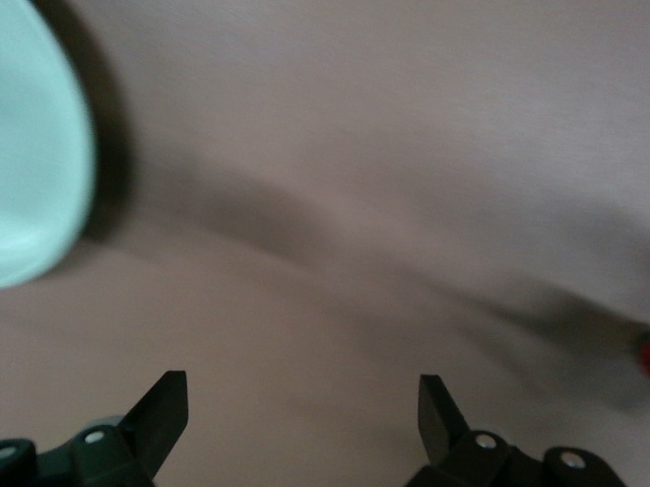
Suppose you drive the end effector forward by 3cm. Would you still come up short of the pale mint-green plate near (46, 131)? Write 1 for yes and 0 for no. 1
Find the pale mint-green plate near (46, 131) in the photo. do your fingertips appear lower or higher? In the photo, the fingertips appear lower than the pale mint-green plate near (46, 131).
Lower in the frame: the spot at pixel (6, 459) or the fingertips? The spot at pixel (6, 459) is lower in the frame.
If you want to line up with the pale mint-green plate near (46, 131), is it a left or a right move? The answer is left.
